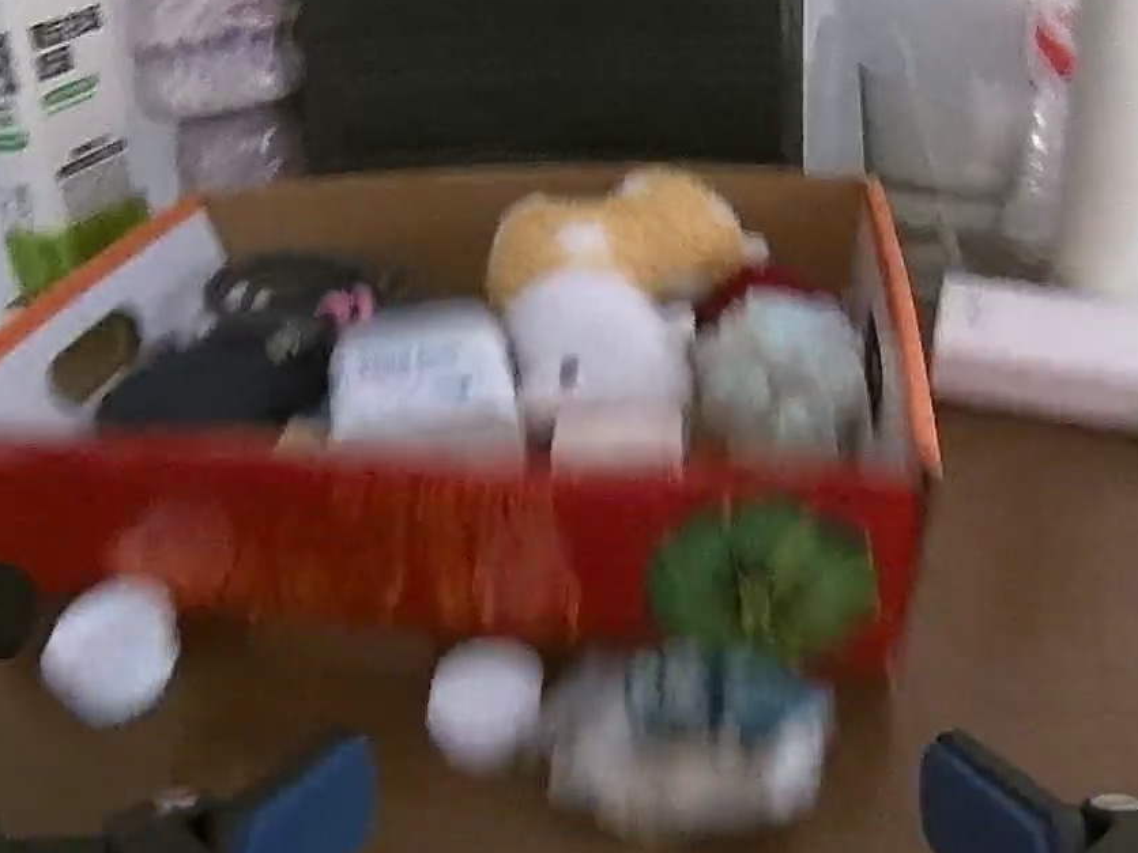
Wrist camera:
Q1. Planning a pinch grasp: is the crumpled white-blue wrapper narrower than the 1 inch finger gap? Return JSON.
A1. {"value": false}

Q2. What's the depth of the white packet in this frame? (Unit: inches) Return JSON.
A2. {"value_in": 13.1}

Q3. Who is nearer to the camera, the white thermos or the red-fronted cardboard box? Return JSON.
A3. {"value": "red-fronted cardboard box"}

Q4. Which one's further back, the pale puff or the white round lid? Return JSON.
A4. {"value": "pale puff"}

Q5. I need to know which of the smaller white ball and the white power bank is farther from the camera. Return JSON.
A5. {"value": "white power bank"}

